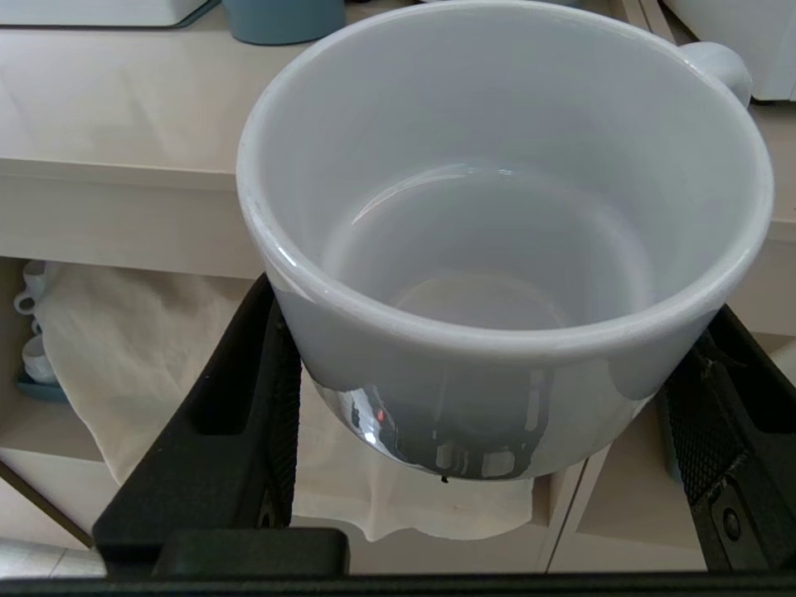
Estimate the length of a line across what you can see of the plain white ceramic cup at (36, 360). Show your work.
Actual size ≈ 6.6 cm
Opposite edges: (29, 340), (44, 383)
Apparent size = √((44 − 29)² + (383 − 340)²) = 46 px
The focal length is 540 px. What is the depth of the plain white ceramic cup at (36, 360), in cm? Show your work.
Depth = focal length × actual size ÷ apparent size = 540 × 6.6 ÷ 46 = 77.5 cm
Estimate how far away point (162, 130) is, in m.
0.389
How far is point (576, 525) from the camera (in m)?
0.648
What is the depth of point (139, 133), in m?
0.386
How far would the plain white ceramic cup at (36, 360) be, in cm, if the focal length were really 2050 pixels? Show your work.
Depth = focal length × actual size ÷ apparent size = 2050 × 6.6 ÷ 46 = 294.1 cm
